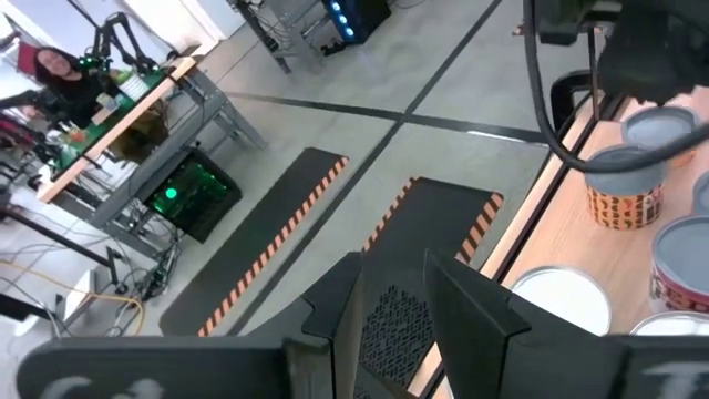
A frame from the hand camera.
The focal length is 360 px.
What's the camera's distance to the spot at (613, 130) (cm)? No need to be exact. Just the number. 43
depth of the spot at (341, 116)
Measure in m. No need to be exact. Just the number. 2.64
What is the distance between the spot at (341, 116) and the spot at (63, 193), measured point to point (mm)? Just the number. 1812
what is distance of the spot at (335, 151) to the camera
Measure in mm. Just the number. 2392
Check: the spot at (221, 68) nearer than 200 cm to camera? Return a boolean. false
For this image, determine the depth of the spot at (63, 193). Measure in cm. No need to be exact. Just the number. 212
